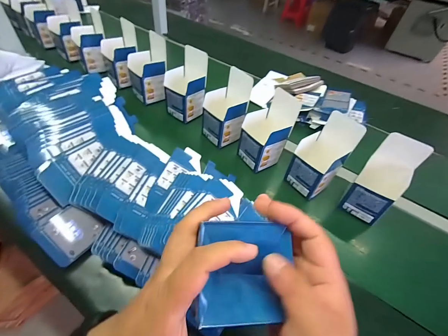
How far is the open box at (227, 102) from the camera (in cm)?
62.4
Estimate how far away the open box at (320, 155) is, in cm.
53.2
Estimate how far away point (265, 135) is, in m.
0.529
